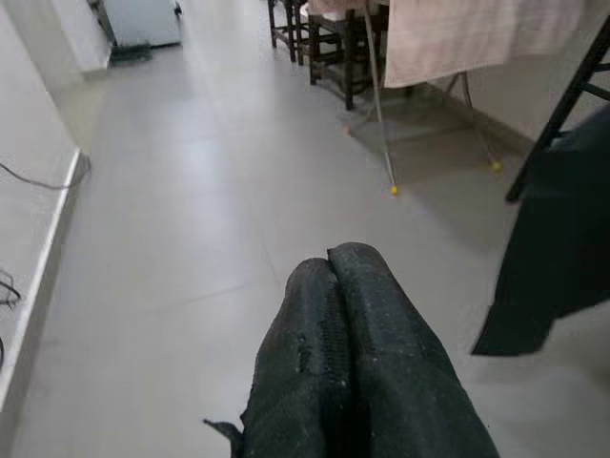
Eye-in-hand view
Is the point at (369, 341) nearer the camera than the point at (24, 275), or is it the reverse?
In this photo, of the point at (369, 341) and the point at (24, 275), the one closer to the camera is the point at (369, 341).
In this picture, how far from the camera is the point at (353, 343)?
In this image, the depth of the point at (353, 343) is roughly 6.6 cm.
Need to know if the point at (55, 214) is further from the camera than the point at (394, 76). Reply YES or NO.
YES
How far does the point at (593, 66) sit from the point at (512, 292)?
The segment joining the point at (512, 292) and the point at (593, 66) has a length of 73.5 cm.
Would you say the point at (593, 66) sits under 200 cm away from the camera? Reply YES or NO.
YES
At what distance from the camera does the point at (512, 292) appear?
From the look of it, the point at (512, 292) is 56.6 cm from the camera.
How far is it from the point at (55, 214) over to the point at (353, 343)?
The vector from the point at (55, 214) to the point at (353, 343) has a length of 147.2 cm.
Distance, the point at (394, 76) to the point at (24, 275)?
Measured point to point, the point at (394, 76) and the point at (24, 275) are 107.8 cm apart.
